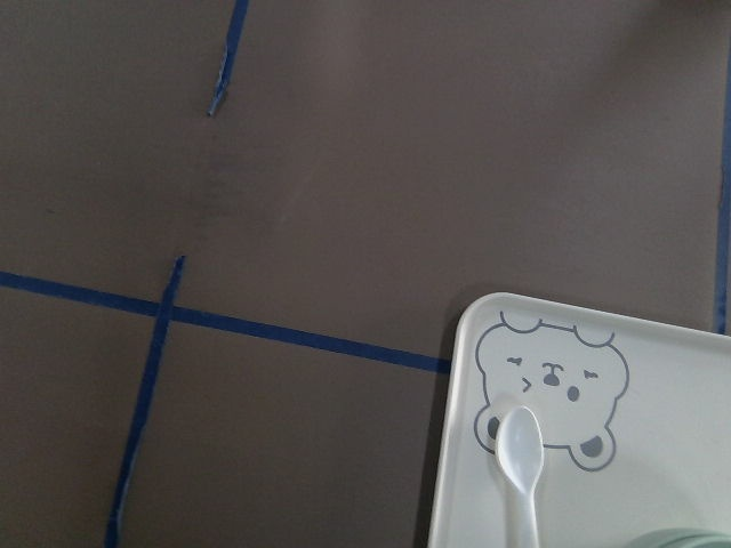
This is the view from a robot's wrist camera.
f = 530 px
From the viewpoint of this photo, pixel (x=61, y=504) is 0.347 meters away.
A straight line from pixel (x=371, y=408) to pixel (x=137, y=246) would be 0.201 meters long.
In the real scene, pixel (x=311, y=311) and pixel (x=254, y=167) are separated by 0.114 meters, point to point.
The scene depth at pixel (x=337, y=56) is 0.409 meters.
In this image, the depth of pixel (x=254, y=167) is roughly 0.391 meters.
The vector from pixel (x=61, y=504) to pixel (x=72, y=416) has a length of 0.056 meters.
Pixel (x=72, y=416) appears at a camera distance of 0.357 meters.
